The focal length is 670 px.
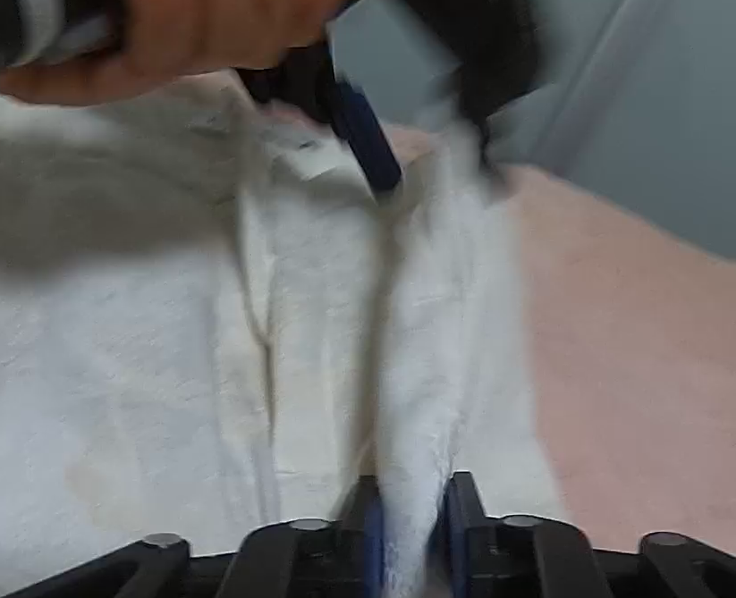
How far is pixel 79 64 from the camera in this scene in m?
0.182

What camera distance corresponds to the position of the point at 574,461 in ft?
0.964

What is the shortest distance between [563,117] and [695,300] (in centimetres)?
47.7

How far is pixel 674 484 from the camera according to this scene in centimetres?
30.6

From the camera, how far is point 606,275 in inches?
18.65

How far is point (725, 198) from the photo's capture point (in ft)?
3.462

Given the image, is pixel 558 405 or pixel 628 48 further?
pixel 628 48

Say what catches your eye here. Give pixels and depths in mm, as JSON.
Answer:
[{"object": "pink blanket", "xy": [735, 383], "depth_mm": 426}]

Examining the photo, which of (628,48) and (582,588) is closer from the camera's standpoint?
(582,588)

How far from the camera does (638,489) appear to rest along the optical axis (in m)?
0.295

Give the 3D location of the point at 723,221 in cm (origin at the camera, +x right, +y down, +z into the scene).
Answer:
(63.0, -14.7, 108.1)

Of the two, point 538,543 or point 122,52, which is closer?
point 538,543

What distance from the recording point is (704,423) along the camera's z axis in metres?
0.365

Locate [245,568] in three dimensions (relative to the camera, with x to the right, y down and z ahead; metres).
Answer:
(-0.017, 0.035, 0.083)

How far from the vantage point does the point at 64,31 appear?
158mm

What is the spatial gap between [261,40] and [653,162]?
3.079ft

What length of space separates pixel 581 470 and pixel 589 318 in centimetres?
14.2

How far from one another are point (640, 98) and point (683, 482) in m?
0.759
